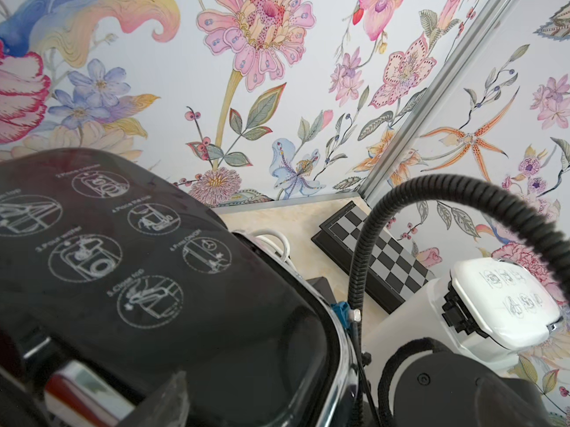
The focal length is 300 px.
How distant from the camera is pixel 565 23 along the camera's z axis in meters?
0.49

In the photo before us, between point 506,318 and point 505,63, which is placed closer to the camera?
point 506,318

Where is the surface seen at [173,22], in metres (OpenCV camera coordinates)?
(-0.109, -0.183, 0.335)

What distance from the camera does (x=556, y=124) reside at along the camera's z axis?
51.3 cm

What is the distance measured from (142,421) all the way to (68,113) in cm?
35.6

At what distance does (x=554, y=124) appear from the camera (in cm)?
51.6

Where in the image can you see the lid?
(121, 261)

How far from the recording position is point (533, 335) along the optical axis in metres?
0.25

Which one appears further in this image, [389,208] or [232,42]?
[232,42]

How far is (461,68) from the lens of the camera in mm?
633

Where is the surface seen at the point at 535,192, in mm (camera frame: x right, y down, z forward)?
(530, -42, 547)

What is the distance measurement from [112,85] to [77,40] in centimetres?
4.6

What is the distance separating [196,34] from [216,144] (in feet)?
0.49

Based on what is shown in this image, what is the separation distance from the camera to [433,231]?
28.47 inches

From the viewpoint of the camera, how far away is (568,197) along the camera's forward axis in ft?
1.66

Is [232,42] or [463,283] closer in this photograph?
[463,283]

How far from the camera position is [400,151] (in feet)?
2.51

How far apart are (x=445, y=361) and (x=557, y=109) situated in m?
0.65
